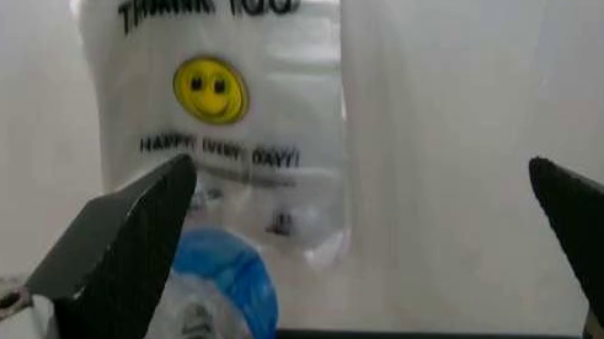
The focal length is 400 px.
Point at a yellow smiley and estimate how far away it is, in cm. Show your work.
Location: (212, 91)
Edge pixels: (194, 116), (229, 65)
Size in the image = √((229 − 194)² + (116 − 65)²) = 62 px
True size ≈ 7.4 cm
Depth = focal length × true size ÷ size in the image = 400 × 7.4 ÷ 62 = 47.7 cm
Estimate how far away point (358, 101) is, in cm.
49.6
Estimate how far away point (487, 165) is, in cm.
50.9
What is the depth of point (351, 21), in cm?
46.7
